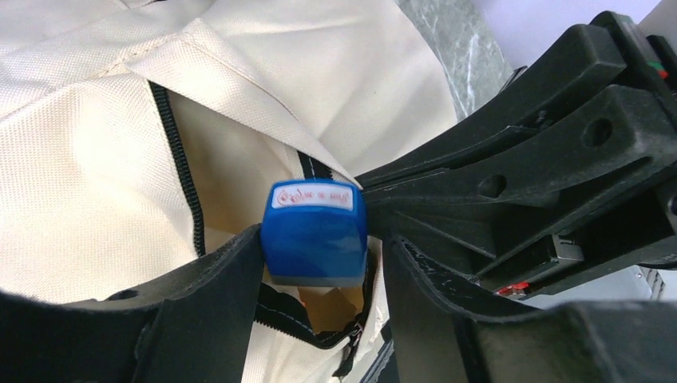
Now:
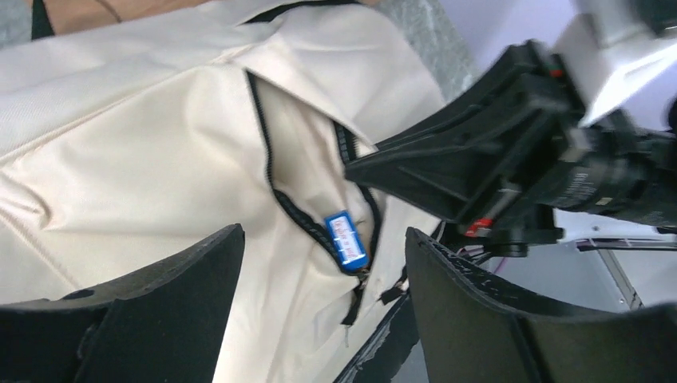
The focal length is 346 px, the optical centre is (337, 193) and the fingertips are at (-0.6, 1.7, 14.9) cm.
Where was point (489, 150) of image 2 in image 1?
[537, 202]
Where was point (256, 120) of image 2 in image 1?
[174, 163]
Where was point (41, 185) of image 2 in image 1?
out of view
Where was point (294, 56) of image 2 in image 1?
[227, 53]
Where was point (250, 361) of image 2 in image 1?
out of view
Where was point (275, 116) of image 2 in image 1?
[213, 140]
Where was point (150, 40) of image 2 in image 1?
[13, 36]
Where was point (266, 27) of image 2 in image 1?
[192, 3]
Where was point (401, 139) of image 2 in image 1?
[398, 171]
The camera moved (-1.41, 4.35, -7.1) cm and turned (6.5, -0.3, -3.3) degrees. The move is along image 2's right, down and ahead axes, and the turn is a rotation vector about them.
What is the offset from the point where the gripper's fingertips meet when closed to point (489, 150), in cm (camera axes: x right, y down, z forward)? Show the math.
Same point in image 1: (537, 202)
Lens distortion: small
Without the rotation = (537, 202) rotated by (-6.5, 0.3, 3.3) degrees = (540, 253)
Disparity in y = 253 − 150 = 103 px
Pixels from centre = 253 − 193 = 60 px
Depth = (focal length × move down − pixels from centre × move ahead) / disparity = (346 × 4.35 − 60 × (-7.1)) / 103 = (1505.1 − (-426)) / 103 = 1931.1 / 103 = 18.7 cm
Right of the camera = (x − centre x) × depth / focal length = (489 − 337) × 18.7 / 346 = 8.2 cm
Down from the camera = (y − centre y) × depth / focal length = (150 − 193) × 18.7 / 346 = -2.3 cm
Offset = (right, down, depth) − fingertips = (8.2, -2.3, 18.7) − (-0.6, 1.7, 14.9) = (8.8, -4.0, 3.8) cm
Between the fingers? no
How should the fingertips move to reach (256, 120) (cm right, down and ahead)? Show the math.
Same point in image 1: (174, 163)
Lens distortion: small
Without the rotation = (174, 163) rotated by (-6.5, 0.3, 3.3) degrees = (178, 193)
Disparity in x = 178 − 256 = -78 px
Pixels from centre = 178 − 337 = -159 px
Depth = (focal length × move right − pixels from centre × move ahead) / disparity = (346 × (-1.41) − (-159) × (-7.1)) / (-78) = (-487.86 − 1128.9) / (-78) = -1616.76 / (-78) = 20.7 cm
Right of the camera = (x − centre x) × depth / focal length = (256 − 337) × 20.7 / 346 = -4.8 cm
Down from the camera = (y − centre y) × depth / focal length = (120 − 193) × 20.7 / 346 = -4.4 cm
Offset = (right, down, depth) − fingertips = (-4.8, -4.4, 20.7) − (-0.6, 1.7, 14.9) = (-4.2, -6.1, 5.8) cm
Between the fingers? no
